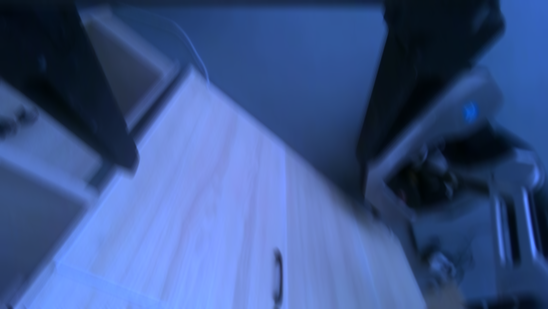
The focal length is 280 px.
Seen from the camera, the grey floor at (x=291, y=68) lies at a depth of 0.986 m.
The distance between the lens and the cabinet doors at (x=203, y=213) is 0.607 m.
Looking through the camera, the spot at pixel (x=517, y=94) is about 1.003 m away.
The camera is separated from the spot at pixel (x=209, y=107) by 0.887 m.
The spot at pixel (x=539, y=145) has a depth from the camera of 1.122 m.
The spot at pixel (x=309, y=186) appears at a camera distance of 1.016 m.
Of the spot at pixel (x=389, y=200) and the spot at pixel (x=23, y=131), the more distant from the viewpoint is the spot at pixel (x=389, y=200).
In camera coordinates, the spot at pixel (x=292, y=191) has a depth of 0.913 m.
